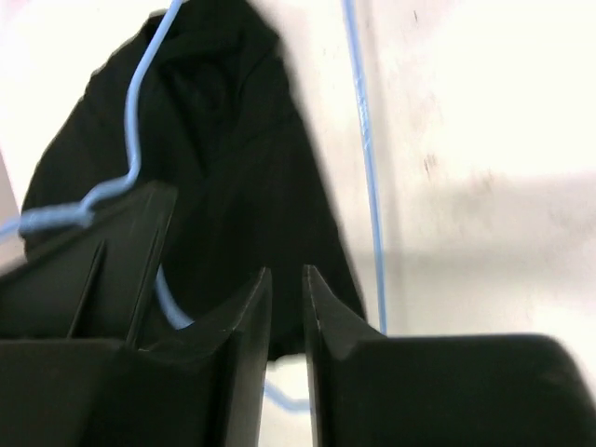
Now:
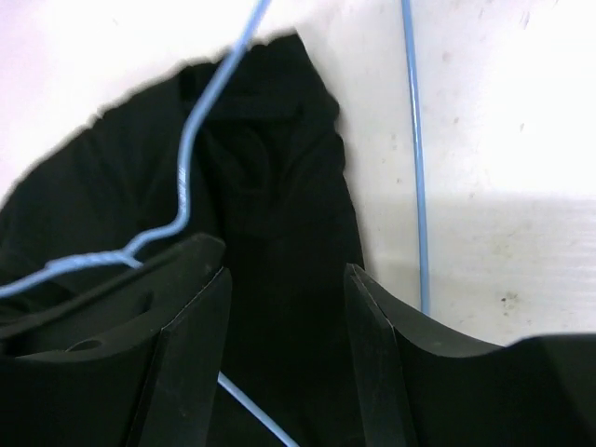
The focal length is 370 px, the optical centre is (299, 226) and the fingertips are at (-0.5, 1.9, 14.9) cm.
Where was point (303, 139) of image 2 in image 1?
[250, 62]
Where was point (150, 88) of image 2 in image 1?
[122, 49]
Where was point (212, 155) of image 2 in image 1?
[182, 92]
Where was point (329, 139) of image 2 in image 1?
[269, 59]
